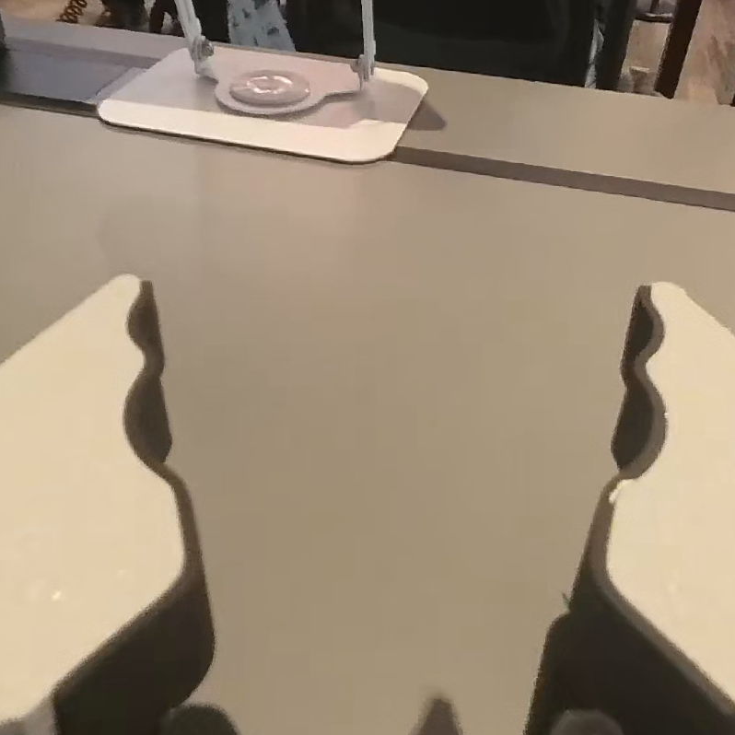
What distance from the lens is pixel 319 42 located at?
4.079ft

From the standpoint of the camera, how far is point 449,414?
334 millimetres

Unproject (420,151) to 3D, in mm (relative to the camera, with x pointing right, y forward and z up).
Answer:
(40, 523, 158)

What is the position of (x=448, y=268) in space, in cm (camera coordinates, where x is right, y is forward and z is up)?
(4.7, 41.6, 5.8)

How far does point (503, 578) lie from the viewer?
274 millimetres

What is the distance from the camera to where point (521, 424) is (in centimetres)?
33.0

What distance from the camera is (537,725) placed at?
236mm

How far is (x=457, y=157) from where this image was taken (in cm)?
51.7

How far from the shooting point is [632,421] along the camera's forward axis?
100 mm

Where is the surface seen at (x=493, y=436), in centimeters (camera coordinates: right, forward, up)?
(5.6, 32.4, -2.8)

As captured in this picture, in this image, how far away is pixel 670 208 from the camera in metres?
0.469

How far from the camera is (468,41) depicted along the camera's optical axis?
1135 mm
